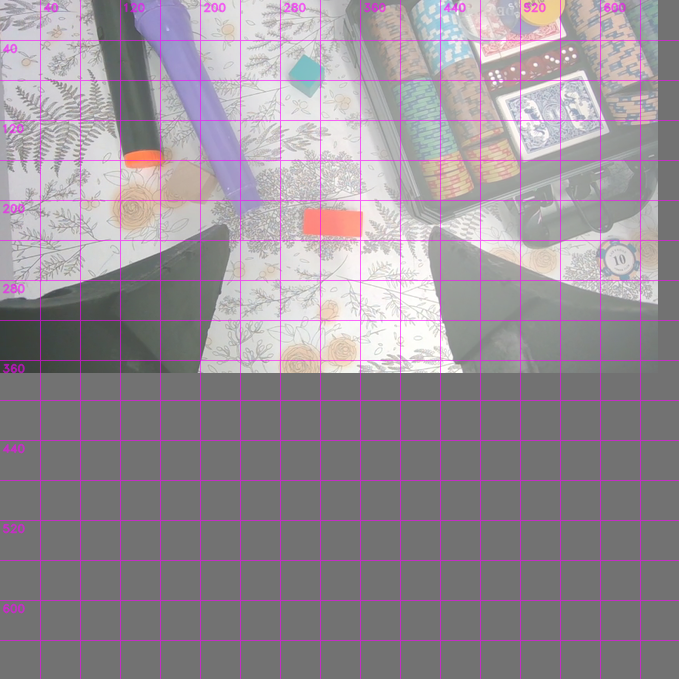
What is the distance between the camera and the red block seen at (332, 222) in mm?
307 mm.

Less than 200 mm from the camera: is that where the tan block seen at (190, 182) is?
No.

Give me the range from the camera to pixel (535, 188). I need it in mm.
279 mm.

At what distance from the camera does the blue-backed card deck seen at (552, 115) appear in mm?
311 mm.

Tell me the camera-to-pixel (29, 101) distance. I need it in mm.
331 mm.

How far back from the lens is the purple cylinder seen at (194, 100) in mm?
301 mm.

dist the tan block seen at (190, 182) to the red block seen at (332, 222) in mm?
132 mm.

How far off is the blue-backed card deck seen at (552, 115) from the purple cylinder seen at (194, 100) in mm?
333 mm.

